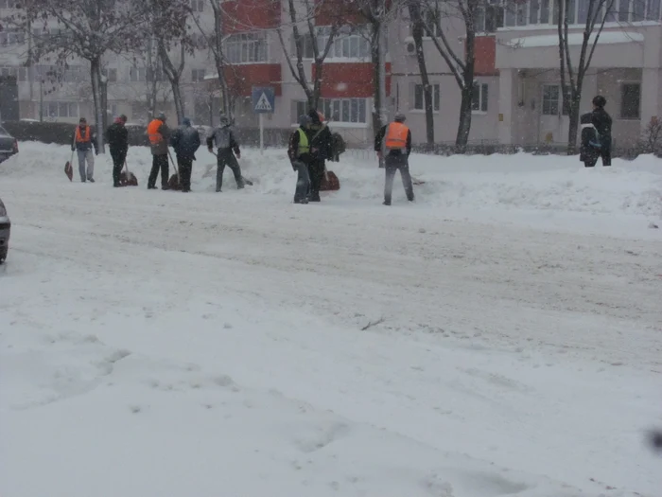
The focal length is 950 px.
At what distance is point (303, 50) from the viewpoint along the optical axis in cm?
4488

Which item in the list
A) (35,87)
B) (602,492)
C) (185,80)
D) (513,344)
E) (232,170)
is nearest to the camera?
(602,492)

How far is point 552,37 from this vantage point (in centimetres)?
3428

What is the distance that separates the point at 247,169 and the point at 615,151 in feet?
31.2

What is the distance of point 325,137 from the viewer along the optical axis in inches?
637

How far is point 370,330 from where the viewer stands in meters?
7.65

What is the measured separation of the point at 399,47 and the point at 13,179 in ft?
69.4

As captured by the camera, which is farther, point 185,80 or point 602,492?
point 185,80

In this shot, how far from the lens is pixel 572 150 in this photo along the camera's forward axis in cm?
2602

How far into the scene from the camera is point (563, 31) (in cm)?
3347

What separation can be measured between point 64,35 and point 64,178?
250 inches

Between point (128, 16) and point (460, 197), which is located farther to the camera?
point (128, 16)

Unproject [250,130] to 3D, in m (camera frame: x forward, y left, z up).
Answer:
(44.56, 3.78, 5.52)

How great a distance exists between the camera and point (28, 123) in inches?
1700

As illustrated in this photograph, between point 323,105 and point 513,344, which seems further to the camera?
point 323,105

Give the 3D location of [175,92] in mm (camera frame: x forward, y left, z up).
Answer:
(35469, 5783, 5801)

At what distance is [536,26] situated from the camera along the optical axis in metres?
34.7

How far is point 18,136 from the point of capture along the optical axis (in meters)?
40.6

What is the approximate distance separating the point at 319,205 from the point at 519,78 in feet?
75.2

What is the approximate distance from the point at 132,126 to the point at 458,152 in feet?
105

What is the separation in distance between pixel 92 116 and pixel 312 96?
4974cm

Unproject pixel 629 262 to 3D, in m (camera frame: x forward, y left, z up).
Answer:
(10.23, -3.20, -0.15)

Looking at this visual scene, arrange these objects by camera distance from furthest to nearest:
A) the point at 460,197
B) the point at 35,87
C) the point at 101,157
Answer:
the point at 35,87
the point at 101,157
the point at 460,197
